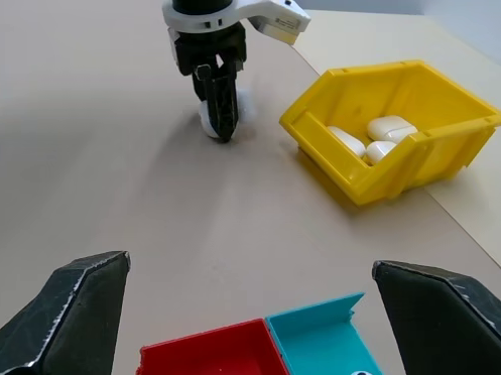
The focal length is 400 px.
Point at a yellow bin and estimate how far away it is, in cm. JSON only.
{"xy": [426, 158], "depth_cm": 33.5}
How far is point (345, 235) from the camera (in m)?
0.33
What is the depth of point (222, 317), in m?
0.26
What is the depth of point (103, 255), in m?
0.10
